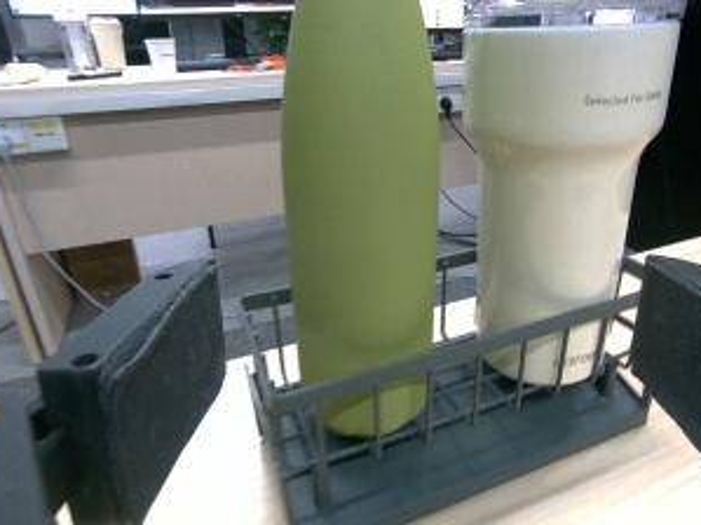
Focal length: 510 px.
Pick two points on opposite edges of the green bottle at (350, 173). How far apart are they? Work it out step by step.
Actual span ≈ 6.3 cm
Endpoints: (284, 173), (439, 173)
Apparent span = 439 − 284 = 155 px
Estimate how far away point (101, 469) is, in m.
0.064
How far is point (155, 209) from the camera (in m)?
1.417
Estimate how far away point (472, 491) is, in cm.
27.6
